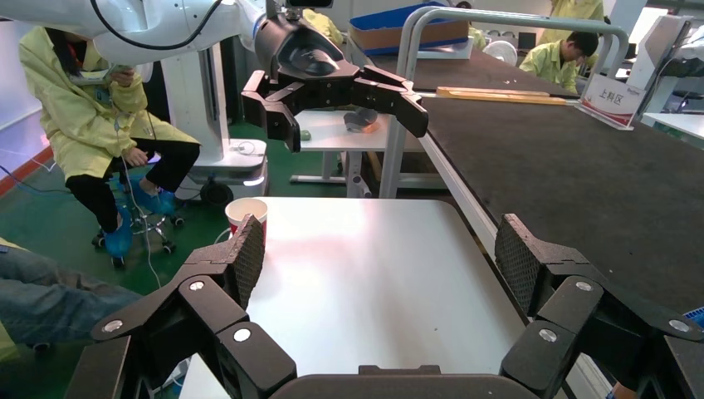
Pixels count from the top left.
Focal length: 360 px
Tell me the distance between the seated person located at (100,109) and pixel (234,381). 1.84 m
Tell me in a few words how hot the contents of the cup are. Can't tell from the photo.
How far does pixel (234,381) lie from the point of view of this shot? 0.08 m
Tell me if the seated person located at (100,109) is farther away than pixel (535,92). yep
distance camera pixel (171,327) 0.09 m
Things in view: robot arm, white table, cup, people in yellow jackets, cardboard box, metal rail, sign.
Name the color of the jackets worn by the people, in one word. Yellow
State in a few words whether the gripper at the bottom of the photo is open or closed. It is open.
